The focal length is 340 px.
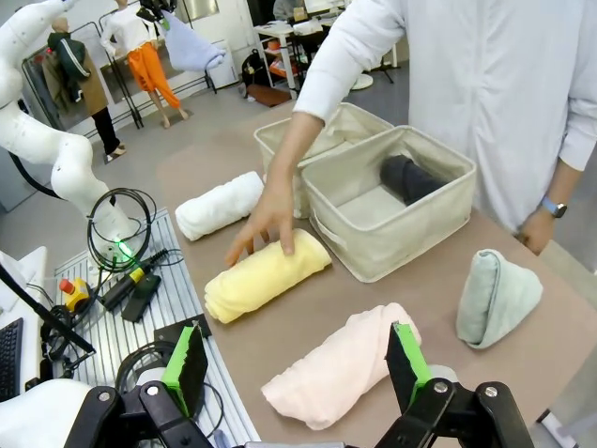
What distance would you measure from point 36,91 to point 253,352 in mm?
4092

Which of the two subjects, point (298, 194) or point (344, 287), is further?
point (298, 194)

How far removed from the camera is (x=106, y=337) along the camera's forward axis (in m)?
0.778

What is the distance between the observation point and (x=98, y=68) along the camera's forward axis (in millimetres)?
3258

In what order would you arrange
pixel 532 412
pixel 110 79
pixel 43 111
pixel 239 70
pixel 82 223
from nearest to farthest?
1. pixel 532 412
2. pixel 82 223
3. pixel 43 111
4. pixel 110 79
5. pixel 239 70

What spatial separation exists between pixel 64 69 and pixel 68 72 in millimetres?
223

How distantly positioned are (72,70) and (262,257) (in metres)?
3.210

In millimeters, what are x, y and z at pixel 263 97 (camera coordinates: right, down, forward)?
(-372, -1342, 3431)

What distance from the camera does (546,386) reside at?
0.384 m

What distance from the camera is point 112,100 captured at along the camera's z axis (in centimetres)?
357.3

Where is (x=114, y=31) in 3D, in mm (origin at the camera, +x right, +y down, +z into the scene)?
(-1939, -2037, 2815)

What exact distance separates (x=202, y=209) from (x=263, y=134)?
0.241 m

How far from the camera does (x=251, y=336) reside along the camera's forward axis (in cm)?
56.3

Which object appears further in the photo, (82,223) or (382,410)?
(82,223)

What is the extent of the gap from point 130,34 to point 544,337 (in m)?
3.907

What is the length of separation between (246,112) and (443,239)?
10.062 ft

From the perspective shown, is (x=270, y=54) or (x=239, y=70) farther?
(x=239, y=70)

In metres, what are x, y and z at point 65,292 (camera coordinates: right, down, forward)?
(-0.682, 0.196, 0.818)

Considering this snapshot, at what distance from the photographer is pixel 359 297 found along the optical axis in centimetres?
58.0

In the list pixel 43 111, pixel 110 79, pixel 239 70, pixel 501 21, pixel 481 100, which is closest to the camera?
pixel 501 21

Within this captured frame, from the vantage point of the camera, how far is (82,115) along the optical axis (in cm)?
325.0

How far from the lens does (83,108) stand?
3210 millimetres

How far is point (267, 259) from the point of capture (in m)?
0.582
